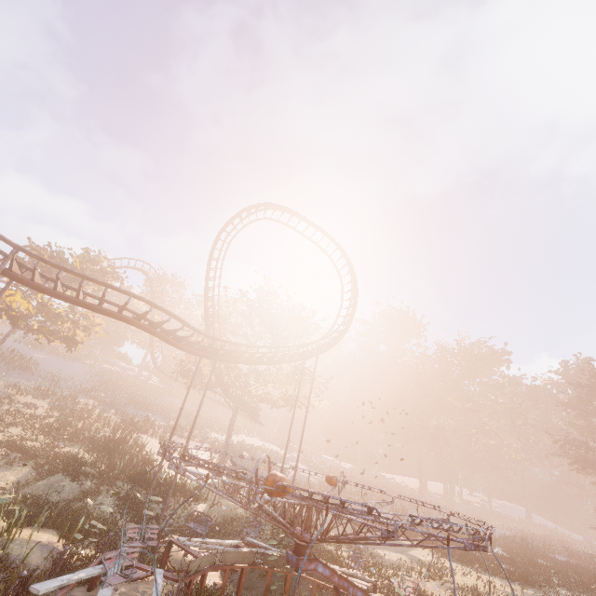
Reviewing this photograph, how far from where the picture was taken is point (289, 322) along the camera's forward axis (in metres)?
31.2

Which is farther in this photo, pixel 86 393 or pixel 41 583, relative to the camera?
pixel 86 393

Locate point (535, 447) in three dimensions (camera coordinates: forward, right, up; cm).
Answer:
(6619, 5264, -3320)

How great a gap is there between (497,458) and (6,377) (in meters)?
98.7

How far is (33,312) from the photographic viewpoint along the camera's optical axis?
2631cm

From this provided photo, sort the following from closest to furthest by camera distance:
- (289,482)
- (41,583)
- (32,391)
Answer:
(289,482) < (41,583) < (32,391)

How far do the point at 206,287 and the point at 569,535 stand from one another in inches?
3283

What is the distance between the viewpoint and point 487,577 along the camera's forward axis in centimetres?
1756

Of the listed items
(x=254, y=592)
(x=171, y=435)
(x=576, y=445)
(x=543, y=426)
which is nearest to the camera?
(x=254, y=592)

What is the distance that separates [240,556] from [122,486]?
33.5 feet

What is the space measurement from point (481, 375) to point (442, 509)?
29.1 metres

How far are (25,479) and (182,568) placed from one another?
1137 cm

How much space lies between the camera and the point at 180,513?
16.7m

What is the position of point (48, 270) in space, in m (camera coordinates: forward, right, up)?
(28.86, -24.12, 2.66)

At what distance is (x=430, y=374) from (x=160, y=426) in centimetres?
5698

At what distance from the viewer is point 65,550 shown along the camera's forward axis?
8.85 m

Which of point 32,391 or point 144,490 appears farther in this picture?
point 32,391

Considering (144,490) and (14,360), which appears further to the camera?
(14,360)

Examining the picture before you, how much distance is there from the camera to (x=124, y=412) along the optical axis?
36.7 metres

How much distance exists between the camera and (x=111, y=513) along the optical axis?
50.0 feet

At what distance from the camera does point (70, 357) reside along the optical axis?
54281 millimetres

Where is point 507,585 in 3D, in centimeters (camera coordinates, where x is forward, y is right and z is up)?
(1684, 1182, -1624)

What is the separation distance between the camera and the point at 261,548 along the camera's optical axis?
13.4 m
